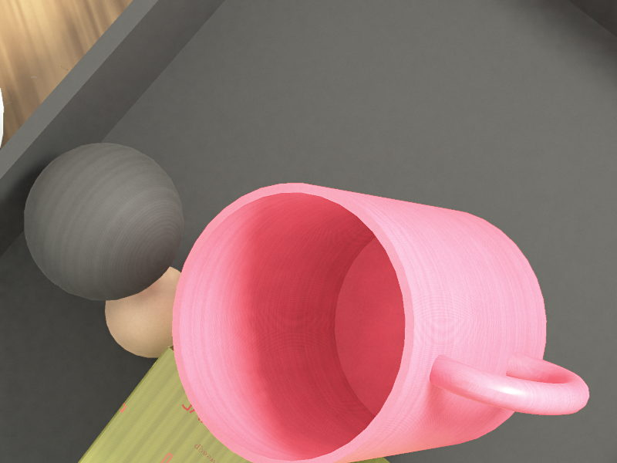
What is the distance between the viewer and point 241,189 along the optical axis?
589 mm

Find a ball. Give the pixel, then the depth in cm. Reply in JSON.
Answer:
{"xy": [103, 221], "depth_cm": 49.7}

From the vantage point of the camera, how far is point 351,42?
60.1cm

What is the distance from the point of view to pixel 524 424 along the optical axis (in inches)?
22.47

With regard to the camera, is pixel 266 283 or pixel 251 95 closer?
pixel 266 283

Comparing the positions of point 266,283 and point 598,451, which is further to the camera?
point 598,451

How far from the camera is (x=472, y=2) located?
604 mm

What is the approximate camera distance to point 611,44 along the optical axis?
1.971 ft

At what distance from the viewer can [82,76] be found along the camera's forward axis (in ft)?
1.72

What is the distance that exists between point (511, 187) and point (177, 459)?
200 mm

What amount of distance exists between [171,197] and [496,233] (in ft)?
0.42

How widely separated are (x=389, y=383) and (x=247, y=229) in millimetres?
101

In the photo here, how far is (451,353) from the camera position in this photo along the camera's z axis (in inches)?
16.53

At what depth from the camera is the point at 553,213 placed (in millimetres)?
587

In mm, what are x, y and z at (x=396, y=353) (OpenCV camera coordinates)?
(34, 47, 514)

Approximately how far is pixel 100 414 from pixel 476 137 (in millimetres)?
206

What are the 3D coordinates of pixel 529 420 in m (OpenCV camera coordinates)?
(0.095, 0.082, 0.571)
